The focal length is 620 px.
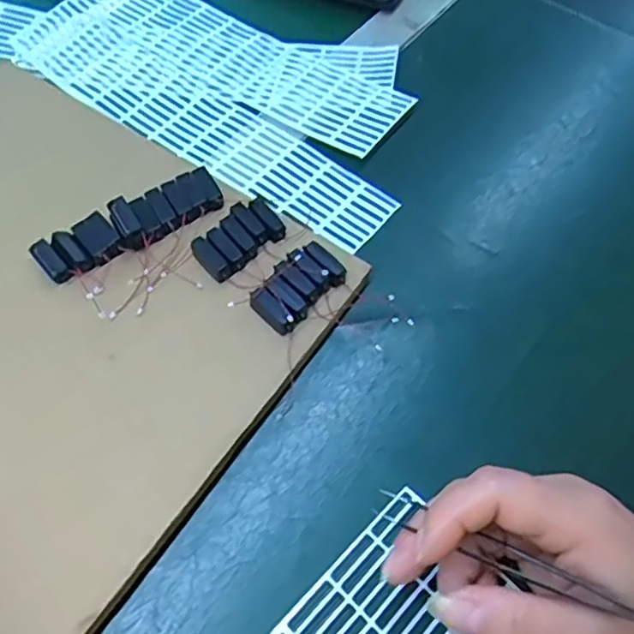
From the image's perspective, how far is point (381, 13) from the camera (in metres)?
0.499

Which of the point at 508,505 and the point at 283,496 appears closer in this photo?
the point at 508,505

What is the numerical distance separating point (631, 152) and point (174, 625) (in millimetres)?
402

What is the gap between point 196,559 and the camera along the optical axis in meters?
0.293

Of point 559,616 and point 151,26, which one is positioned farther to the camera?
point 151,26

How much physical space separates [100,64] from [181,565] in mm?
368

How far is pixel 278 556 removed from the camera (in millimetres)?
293

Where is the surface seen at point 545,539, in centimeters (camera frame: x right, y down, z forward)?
(8.4, 8.2, 22.9)

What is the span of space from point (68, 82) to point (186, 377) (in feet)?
0.841

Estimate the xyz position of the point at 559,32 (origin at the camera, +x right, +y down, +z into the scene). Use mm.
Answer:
(201, -235, 515)

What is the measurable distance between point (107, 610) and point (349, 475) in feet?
0.412

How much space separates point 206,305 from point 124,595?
152 millimetres

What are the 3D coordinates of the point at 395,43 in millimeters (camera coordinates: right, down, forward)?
(60, -208, 473)

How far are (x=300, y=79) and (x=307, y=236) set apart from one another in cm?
15.7

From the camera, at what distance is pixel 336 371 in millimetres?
341

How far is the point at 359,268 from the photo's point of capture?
35.9cm

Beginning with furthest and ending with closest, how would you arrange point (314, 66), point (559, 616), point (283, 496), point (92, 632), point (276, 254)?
point (314, 66) > point (276, 254) > point (283, 496) > point (92, 632) > point (559, 616)

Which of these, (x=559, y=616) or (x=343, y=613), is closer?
(x=559, y=616)

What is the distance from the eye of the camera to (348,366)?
34.3 cm

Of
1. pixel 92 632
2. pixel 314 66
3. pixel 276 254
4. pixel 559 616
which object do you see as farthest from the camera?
pixel 314 66

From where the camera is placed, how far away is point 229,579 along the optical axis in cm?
28.7

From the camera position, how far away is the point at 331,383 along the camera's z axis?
13.30 inches

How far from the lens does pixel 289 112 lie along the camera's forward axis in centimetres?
44.1
